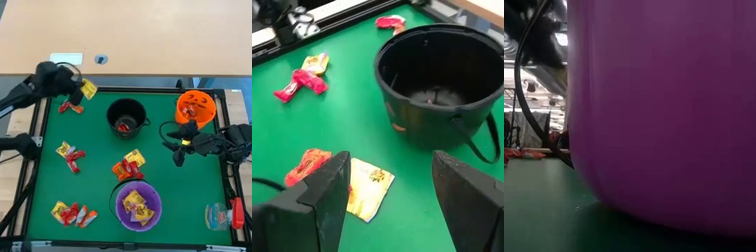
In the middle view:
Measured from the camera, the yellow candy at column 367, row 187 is thirty-four centimetres away.
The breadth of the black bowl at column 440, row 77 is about fourteen centimetres.
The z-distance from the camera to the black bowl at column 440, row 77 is forty-one centimetres.
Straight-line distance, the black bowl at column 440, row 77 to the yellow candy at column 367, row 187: twenty-three centimetres.
